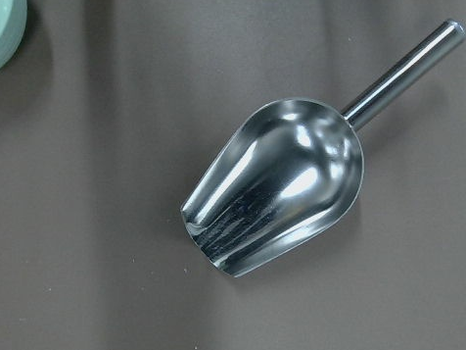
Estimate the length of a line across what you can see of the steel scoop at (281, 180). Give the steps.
Physical size ≈ 21.1 cm
Edge pixels: (206, 256), (415, 47)
Size in pixels = √((415 − 206)² + (256 − 47)²) = 296 px
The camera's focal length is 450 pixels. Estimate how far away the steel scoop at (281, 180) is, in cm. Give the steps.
Distance from the camera = focal length × physical size / size in pixels = 450 × 21.1 / 296 = 32.1 cm
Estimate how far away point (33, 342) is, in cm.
37.5
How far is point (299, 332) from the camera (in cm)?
35.7
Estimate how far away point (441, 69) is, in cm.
35.0
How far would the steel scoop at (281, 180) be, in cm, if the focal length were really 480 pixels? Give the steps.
Distance from the camera = focal length × physical size / size in pixels = 480 × 21.1 / 296 = 34.2 cm
